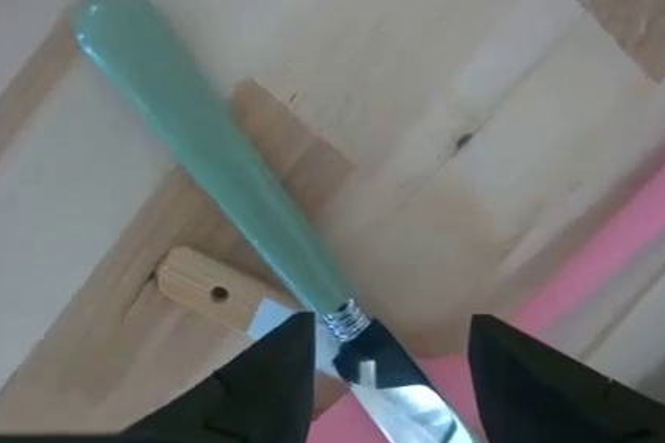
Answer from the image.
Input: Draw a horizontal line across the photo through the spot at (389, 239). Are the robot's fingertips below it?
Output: yes
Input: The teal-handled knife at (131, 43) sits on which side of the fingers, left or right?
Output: left
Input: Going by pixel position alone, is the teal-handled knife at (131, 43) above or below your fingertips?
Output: above
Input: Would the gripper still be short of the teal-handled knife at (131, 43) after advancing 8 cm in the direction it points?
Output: no
